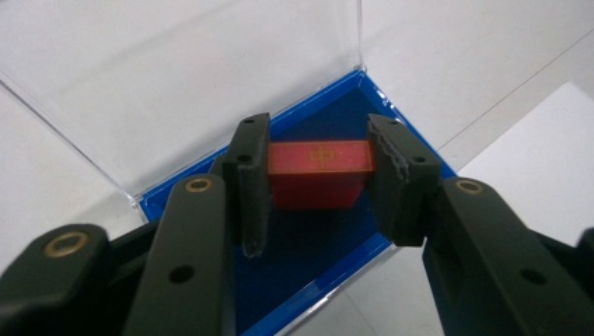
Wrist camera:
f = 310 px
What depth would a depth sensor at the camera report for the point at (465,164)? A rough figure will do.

17 cm

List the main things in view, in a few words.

Black gripper, red block, blue box with clear sides, white surface

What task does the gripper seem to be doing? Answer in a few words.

Moving an object into or out of a box

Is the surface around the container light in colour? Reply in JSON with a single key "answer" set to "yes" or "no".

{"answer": "yes"}

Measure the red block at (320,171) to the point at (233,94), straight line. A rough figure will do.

10 cm

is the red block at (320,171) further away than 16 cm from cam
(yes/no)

No

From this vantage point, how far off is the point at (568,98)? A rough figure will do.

18 cm

